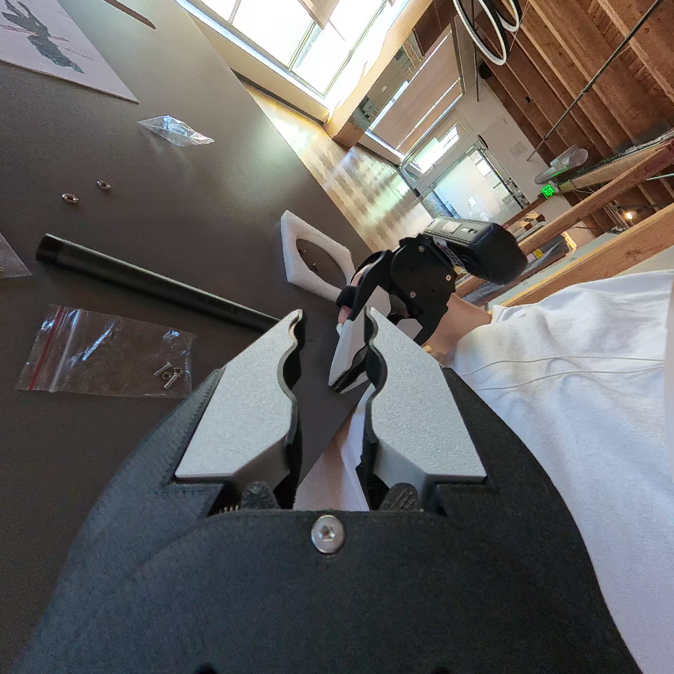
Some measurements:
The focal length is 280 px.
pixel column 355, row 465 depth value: 24 cm
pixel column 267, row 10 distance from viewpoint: 352 cm
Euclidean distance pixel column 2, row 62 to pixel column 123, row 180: 11 cm
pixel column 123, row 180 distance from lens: 23 cm
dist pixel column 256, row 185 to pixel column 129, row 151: 15 cm
